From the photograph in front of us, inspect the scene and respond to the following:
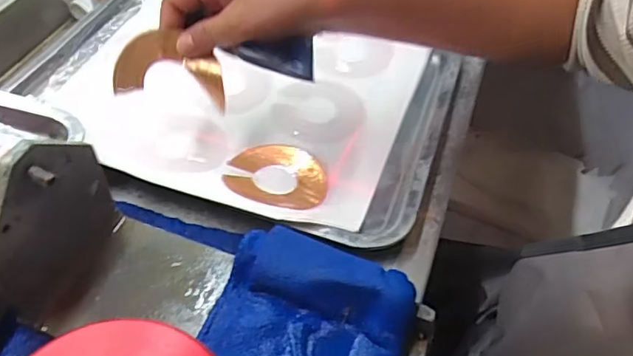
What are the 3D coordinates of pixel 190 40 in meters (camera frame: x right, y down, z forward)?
(-0.093, -0.101, 0.387)

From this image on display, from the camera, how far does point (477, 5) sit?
40.6 cm

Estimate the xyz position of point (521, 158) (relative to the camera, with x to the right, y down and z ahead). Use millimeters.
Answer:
(508, -50, 1407)

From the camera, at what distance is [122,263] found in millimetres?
376

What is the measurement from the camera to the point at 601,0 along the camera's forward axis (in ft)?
1.265

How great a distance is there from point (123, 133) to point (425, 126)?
0.857 ft

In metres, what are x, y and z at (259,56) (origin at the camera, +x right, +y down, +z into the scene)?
(-0.040, -0.085, 0.375)

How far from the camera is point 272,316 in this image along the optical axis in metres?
0.338

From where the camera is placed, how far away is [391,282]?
0.343m

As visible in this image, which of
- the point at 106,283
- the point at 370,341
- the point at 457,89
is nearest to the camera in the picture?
the point at 370,341

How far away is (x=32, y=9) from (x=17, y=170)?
15.01 inches

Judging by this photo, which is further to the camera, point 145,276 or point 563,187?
point 563,187

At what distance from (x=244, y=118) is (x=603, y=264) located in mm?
322

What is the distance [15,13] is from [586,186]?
4.021ft

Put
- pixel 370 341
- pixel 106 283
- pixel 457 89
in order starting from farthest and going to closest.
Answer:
1. pixel 457 89
2. pixel 106 283
3. pixel 370 341

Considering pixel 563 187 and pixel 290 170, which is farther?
pixel 563 187

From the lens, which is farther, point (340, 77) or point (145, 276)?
point (340, 77)

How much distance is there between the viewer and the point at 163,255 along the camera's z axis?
38.1 centimetres

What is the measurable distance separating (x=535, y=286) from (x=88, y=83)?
1.367 ft

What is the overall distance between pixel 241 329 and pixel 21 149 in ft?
0.541

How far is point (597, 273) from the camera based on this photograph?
0.244 meters

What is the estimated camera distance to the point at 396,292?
0.341 metres

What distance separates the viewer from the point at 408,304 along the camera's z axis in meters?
0.340
